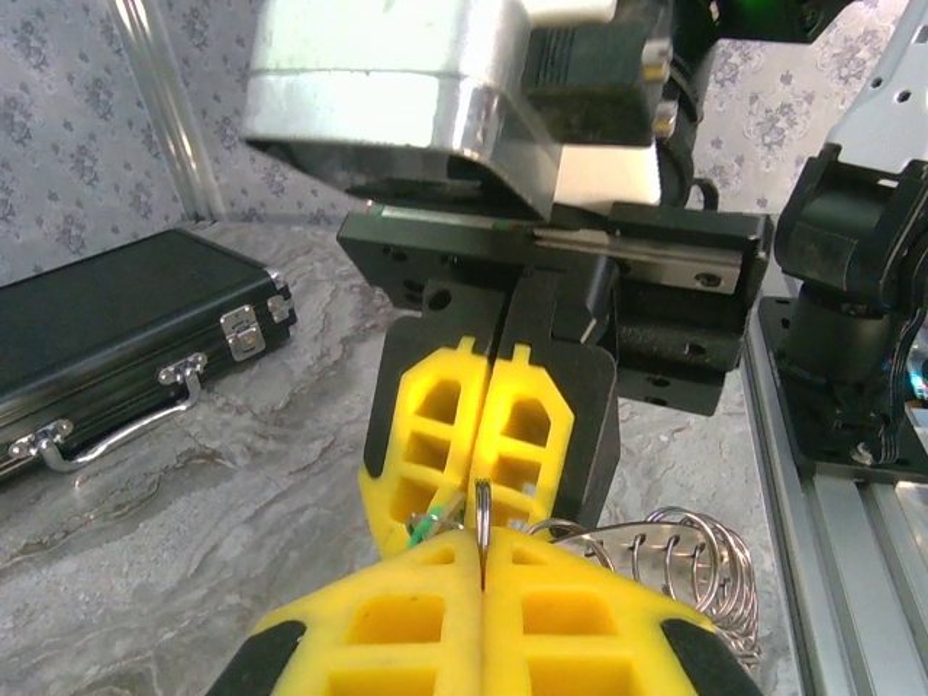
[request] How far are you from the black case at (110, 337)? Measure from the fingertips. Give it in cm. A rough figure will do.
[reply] 39 centimetres
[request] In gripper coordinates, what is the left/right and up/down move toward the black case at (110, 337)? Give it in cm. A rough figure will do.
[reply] left 25 centimetres, then down 9 centimetres
